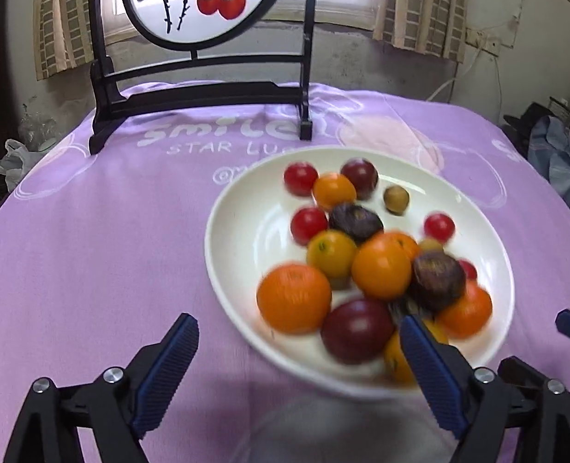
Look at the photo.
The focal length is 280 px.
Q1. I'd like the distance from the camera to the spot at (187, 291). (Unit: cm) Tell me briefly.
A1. 20 centimeters or so.

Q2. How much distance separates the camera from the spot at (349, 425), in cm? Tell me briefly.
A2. It's roughly 14 centimeters from the lens.

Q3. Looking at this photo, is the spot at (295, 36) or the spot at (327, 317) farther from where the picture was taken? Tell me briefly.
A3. The spot at (295, 36).

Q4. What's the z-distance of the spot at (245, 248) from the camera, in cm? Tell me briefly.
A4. Looks like 22 centimeters.

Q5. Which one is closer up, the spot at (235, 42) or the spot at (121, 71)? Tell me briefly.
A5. That's the spot at (121, 71).

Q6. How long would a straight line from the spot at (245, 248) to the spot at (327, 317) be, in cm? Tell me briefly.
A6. ~10 centimeters

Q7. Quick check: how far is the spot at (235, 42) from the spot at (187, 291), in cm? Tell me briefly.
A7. They're about 98 centimeters apart.

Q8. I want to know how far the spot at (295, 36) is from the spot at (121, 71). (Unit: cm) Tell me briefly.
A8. The distance is about 71 centimeters.

